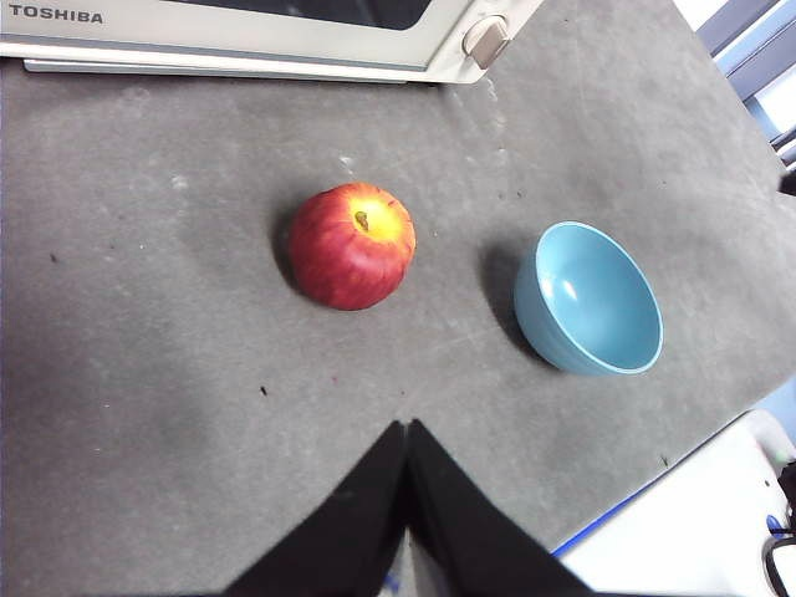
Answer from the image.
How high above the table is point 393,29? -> 7.1 centimeters
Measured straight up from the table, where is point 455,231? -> 0.0 centimeters
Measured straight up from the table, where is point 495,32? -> 9.2 centimeters
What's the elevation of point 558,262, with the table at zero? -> 2.1 centimeters
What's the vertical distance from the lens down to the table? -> 30.0 centimeters
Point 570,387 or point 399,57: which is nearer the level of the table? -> Point 570,387
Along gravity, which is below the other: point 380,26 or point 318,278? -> Point 318,278
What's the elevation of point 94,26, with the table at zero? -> 4.9 centimeters
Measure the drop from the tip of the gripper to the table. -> 19.5 centimeters
